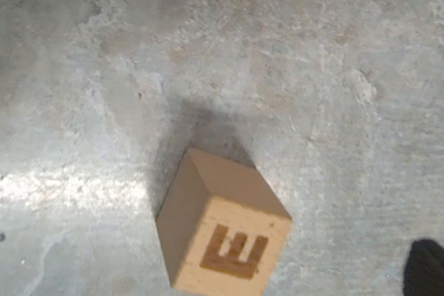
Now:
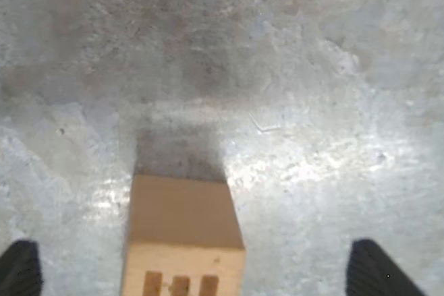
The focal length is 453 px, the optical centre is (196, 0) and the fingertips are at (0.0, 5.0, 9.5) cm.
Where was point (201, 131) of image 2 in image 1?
[249, 122]
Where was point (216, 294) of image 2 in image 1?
[263, 253]
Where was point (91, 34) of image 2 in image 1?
[188, 19]
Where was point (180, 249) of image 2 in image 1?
[248, 210]
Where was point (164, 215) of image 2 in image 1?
[226, 182]
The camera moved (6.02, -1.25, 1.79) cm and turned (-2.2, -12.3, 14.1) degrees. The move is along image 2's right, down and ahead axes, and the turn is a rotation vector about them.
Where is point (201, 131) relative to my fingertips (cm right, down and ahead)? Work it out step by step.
Same point in image 1: (249, 122)
Lens distortion: small
Without the rotation = (249, 122) rotated by (2.2, 12.3, -14.1) degrees = (378, 80)
Shift in x = 378 - 201 = 177 px
Pixels from centre = 378 - 196 = 182 px
Depth = (focal length × move right - pixels from centre × move ahead) / shift = (453 × 6.02 - 182 × 1.79) / 177 = (2727.06 - 325.78) / 177 = 2401.28 / 177 = 13.6 cm
Right of the camera ≈ 0.1 cm
Down from the camera ≈ 3.7 cm
From the fingertips = (right, down, depth) - fingertips = (0.1, 3.7, 13.6) - (0.0, 5.0, 9.5) = (0.1, -1.3, 4.1) cm
Between the fingers? no
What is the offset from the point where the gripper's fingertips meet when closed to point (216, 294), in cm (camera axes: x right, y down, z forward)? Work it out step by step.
Same point in image 1: (263, 253)
Lens distortion: small
Without the rotation = (263, 253) rotated by (2.2, 12.3, -14.1) degrees = (426, 211)
Shift in x = 426 - 216 = 210 px
Pixels from centre = 426 - 196 = 230 px
Depth = (focal length × move right - pixels from centre × move ahead) / shift = (453 × 6.02 - 230 × 1.79) / 210 = (2727.06 - 411.7) / 210 = 2315.36 / 210 = 11.0 cm
Right of the camera ≈ 0.5 cm
Down from the camera ≈ 6.7 cm
From the fingertips = (right, down, depth) - fingertips = (0.5, 6.7, 11.0) - (0.0, 5.0, 9.5) = (0.5, 1.7, 1.5) cm
Between the fingers? no
